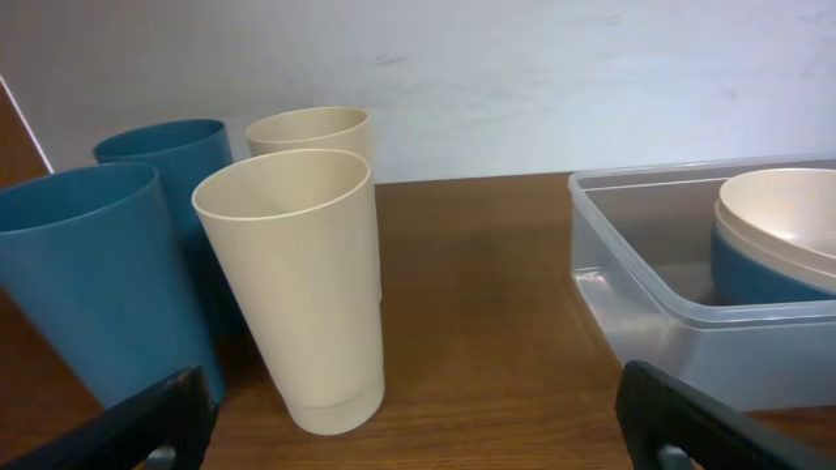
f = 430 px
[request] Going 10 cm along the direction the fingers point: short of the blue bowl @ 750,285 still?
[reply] Yes.
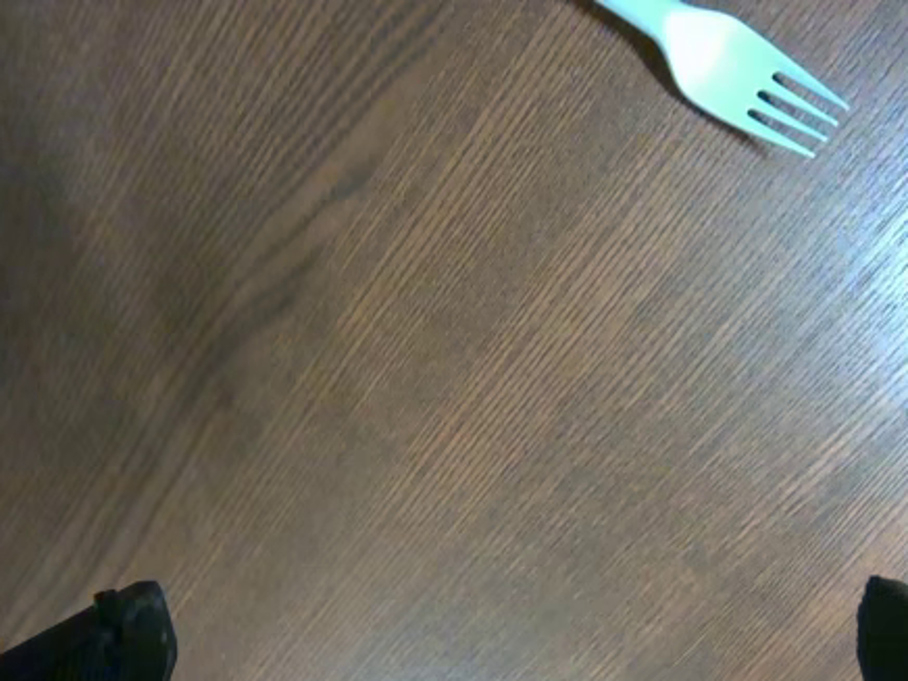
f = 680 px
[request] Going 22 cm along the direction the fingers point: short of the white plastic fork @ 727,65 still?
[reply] No.
